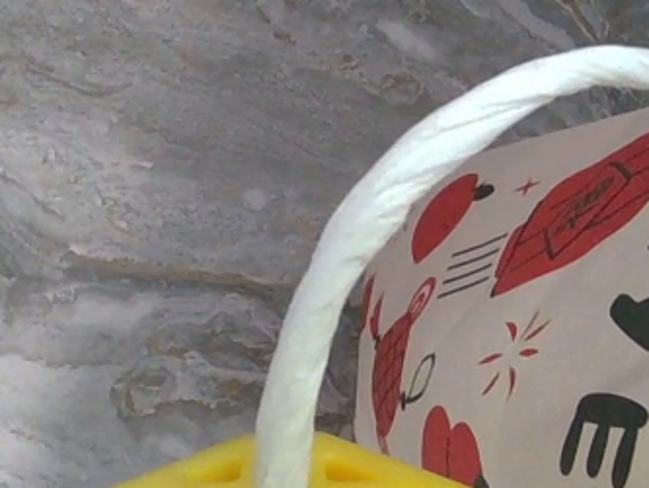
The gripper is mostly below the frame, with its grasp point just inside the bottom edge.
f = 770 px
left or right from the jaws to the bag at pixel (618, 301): right
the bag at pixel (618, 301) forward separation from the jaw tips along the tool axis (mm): 38
